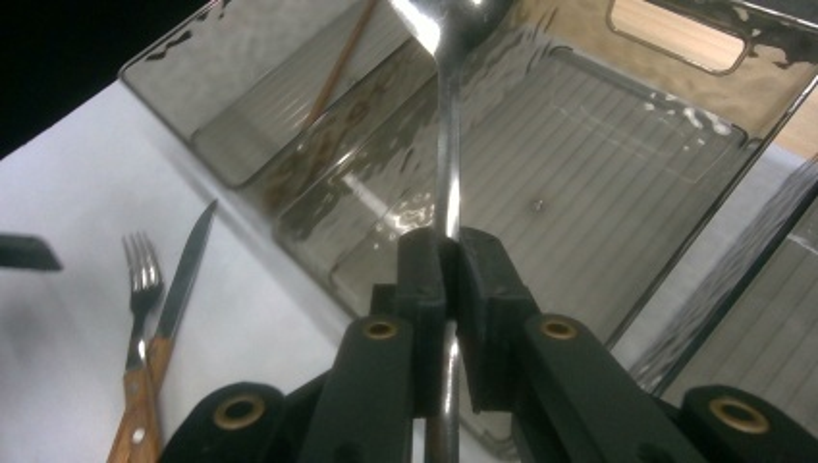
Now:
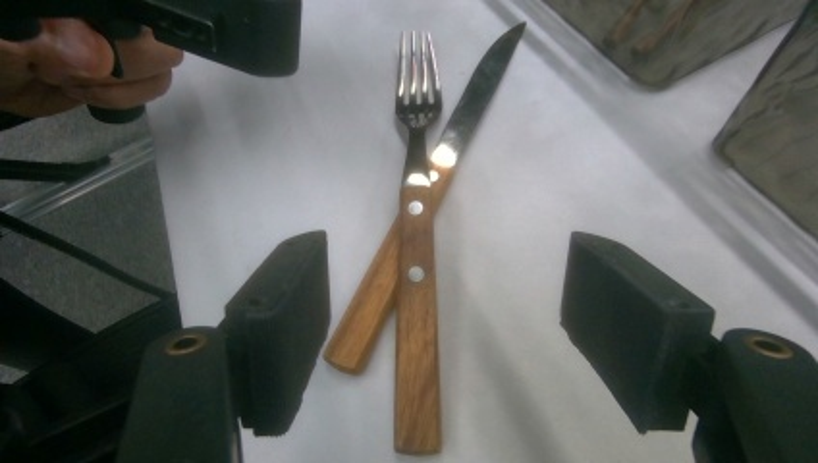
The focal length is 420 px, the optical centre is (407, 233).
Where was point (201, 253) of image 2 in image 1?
out of view
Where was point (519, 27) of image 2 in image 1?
[213, 205]
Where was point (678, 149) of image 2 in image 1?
[311, 283]
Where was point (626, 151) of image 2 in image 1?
[281, 292]
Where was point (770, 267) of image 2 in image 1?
hidden
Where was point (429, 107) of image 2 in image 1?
[154, 289]
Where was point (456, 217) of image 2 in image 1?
[178, 373]
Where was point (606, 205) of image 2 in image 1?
[270, 337]
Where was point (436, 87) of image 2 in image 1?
[158, 271]
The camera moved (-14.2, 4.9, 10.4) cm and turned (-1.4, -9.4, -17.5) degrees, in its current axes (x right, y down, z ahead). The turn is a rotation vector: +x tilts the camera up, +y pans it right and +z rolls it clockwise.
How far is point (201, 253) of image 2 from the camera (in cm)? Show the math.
Match in image 1: out of view, so can't triangulate
Depth by eye ≈ 20.0 cm
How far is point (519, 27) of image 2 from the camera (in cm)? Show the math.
Match in image 1: (213, 205)
Lens distortion: small
Corrected for the turn = (213, 205) rotated by (1.4, 9.4, 17.5) degrees = (307, 153)
Shift in x = 307 - 519 = -212 px
Pixels from centre = 307 - 407 = -100 px
Depth = (focal length · move right - pixels from centre · move ahead) / shift = (420 · (-14.2) - (-100) · 10.4) / (-212) = (-5964 - (-1040)) / (-212) = -4924 / (-212) = 23.2 cm
